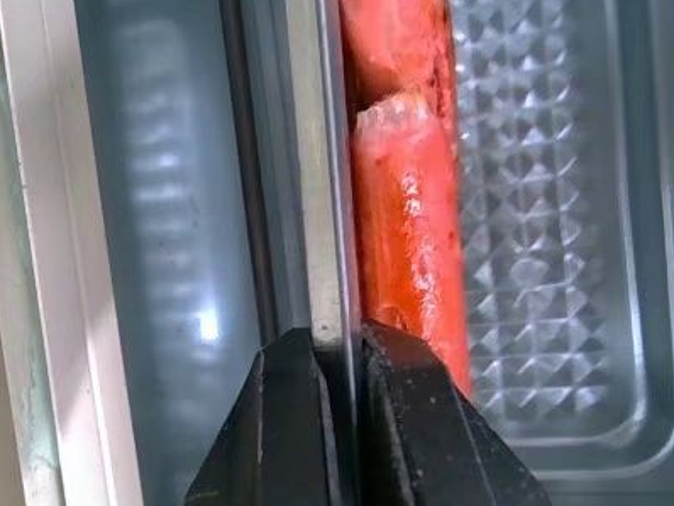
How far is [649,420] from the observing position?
9.61 inches

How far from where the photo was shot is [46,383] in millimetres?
106

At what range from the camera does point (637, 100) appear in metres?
0.243

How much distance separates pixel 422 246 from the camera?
99mm

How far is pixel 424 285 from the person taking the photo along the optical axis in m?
0.099

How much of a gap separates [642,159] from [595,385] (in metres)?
0.082

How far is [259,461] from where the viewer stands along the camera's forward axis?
6.3cm

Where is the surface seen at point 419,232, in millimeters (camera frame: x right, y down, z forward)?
(12, -3, 99)

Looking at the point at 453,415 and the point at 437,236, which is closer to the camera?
the point at 453,415

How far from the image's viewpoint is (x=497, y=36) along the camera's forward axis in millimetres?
260

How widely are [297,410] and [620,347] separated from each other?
0.208 metres

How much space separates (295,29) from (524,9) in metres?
0.198

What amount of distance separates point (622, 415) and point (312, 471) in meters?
0.217

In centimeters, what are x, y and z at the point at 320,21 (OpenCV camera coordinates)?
(-0.2, -2.9, 8.6)

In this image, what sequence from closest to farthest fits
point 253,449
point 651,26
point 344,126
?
point 253,449, point 344,126, point 651,26

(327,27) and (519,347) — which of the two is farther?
(519,347)

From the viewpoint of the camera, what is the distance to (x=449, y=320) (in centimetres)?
10.1

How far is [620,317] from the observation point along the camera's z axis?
24.8 centimetres

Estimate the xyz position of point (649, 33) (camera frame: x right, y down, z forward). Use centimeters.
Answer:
(10.5, -7.4, 24.0)

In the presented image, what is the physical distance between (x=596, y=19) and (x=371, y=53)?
0.180m

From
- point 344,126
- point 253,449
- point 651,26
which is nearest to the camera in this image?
point 253,449

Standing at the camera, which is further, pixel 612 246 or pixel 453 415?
pixel 612 246
